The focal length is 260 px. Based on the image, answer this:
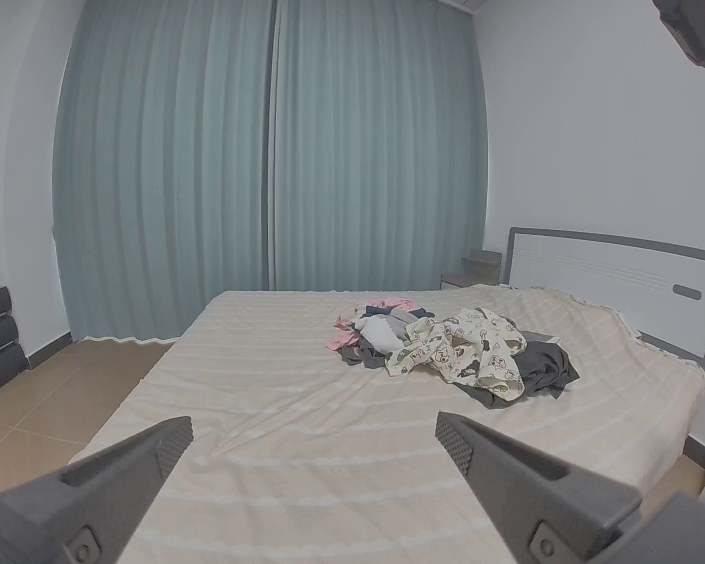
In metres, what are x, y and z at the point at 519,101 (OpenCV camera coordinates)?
(1.270, -1.310, 1.562)

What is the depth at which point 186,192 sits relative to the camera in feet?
4.688

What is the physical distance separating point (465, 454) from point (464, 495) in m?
0.369

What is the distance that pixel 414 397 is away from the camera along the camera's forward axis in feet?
1.886

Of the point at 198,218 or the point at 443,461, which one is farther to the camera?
the point at 198,218

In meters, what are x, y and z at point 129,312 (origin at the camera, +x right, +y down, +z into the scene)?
(-1.577, 0.210, 1.456)

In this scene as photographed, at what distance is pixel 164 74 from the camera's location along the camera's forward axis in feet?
3.883

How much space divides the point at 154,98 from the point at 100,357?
178.8cm

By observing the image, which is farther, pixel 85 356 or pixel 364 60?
pixel 364 60

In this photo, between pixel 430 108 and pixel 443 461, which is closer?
pixel 443 461

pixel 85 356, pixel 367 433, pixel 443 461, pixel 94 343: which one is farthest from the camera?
pixel 94 343

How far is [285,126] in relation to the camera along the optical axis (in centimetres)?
151.7

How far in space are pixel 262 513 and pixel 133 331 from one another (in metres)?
1.927

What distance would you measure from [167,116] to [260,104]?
2.037 feet

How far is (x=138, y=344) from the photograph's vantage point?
1.485 m

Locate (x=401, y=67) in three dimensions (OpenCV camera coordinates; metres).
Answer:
(0.421, -1.604, 1.655)

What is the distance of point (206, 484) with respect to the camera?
0.284 m

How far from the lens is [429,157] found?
1854 mm

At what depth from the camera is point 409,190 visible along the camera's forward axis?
1850 millimetres

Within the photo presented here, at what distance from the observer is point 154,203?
1375 millimetres

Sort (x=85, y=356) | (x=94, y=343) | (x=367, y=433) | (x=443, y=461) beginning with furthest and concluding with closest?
1. (x=94, y=343)
2. (x=85, y=356)
3. (x=367, y=433)
4. (x=443, y=461)

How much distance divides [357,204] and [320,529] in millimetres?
1741

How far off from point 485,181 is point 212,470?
2.454 m
